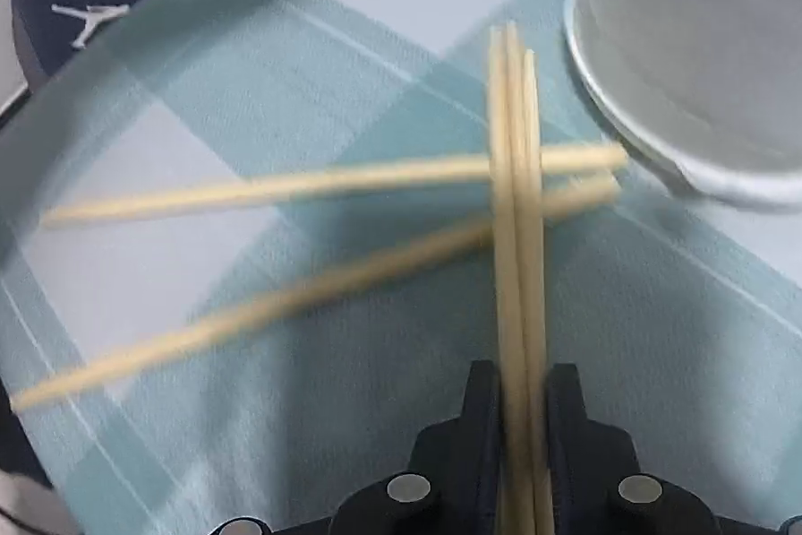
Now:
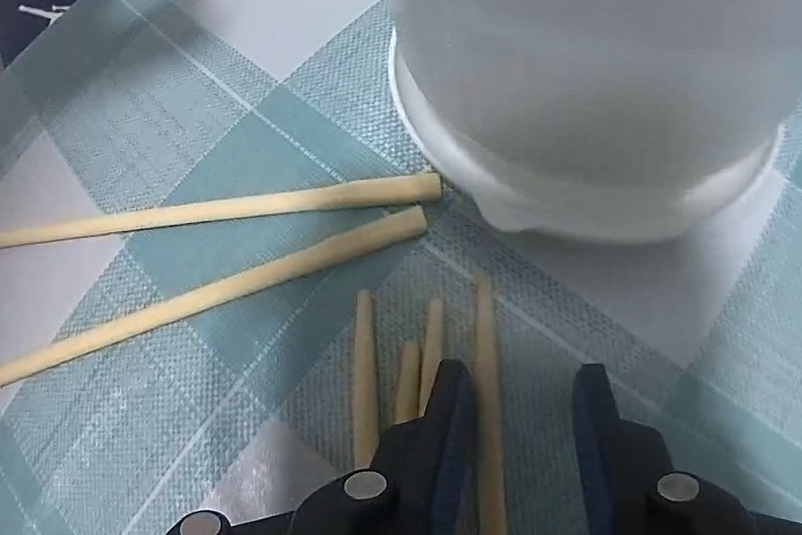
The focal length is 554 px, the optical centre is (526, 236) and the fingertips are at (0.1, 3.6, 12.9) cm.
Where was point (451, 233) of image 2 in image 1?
[641, 201]
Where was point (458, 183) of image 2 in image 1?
[654, 148]
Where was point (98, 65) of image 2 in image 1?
[213, 35]
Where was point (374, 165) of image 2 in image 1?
[552, 136]
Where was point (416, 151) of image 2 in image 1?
[597, 122]
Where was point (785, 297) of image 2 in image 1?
out of view
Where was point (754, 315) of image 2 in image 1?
out of view
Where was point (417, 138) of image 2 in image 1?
[607, 106]
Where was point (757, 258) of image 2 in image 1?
out of view
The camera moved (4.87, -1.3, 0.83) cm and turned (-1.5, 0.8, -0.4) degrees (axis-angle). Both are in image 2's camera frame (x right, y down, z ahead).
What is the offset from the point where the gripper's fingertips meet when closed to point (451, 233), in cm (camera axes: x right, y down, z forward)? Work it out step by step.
Same point in image 1: (641, 201)
Lens distortion: small
Without the rotation = (641, 201) rotated by (1.5, -0.8, 0.4) degrees = (633, 187)
Disparity in x = 633 - 451 = 182 px
Pixels from centre = 633 - 526 = 107 px
Depth = (focal length * move right - pixels from centre * move ahead) / disparity = (554 * 4.87 - 107 * 0.83) / 182 = (2697.98 - 88.81) / 182 = 2609.17 / 182 = 14.3 cm
Right of the camera = (x - centre x) * depth / focal length = (451 - 526) * 14.3 / 554 = -1.9 cm
Down from the camera = (y - centre y) * depth / focal length = (233 - 236) * 14.3 / 554 = -0.1 cm
Offset = (right, down, depth) - fingertips = (-1.9, -0.1, 14.3) - (0.1, 3.6, 12.9) = (-2.0, -3.7, 1.4) cm
If I closed now, would that point be between the fingertips? no
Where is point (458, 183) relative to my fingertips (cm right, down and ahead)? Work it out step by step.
Same point in image 1: (654, 148)
Lens distortion: small
Without the rotation = (654, 148) rotated by (1.5, -0.8, 0.4) degrees = (647, 134)
Disparity in x = 647 - 458 = 189 px
Pixels from centre = 647 - 526 = 121 px
Depth = (focal length * move right - pixels from centre * move ahead) / disparity = (554 * 4.87 - 121 * 0.83) / 189 = (2697.98 - 100.43) / 189 = 2597.55 / 189 = 13.7 cm
Right of the camera = (x - centre x) * depth / focal length = (458 - 526) * 13.7 / 554 = -1.7 cm
Down from the camera = (y - centre y) * depth / focal length = (183 - 236) * 13.7 / 554 = -1.3 cm
Offset = (right, down, depth) - fingertips = (-1.7, -1.3, 13.7) - (0.1, 3.6, 12.9) = (-1.8, -4.9, 0.8) cm
If I closed now, would that point be between the fingertips? no
